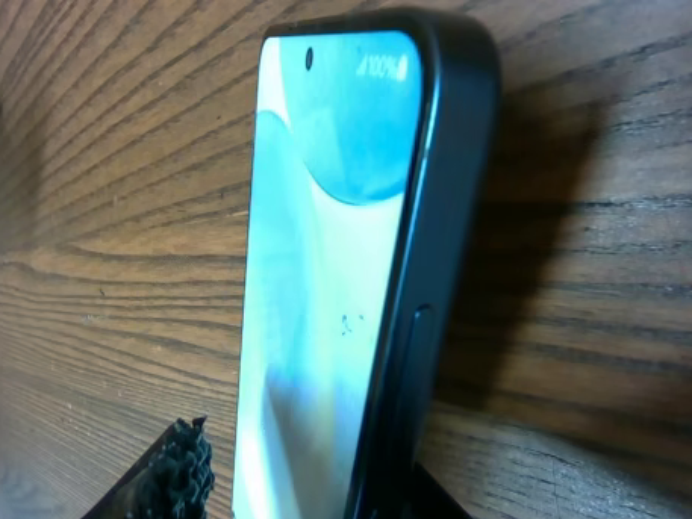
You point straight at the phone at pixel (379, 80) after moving 1.2 cm to the right and 6.7 cm up.
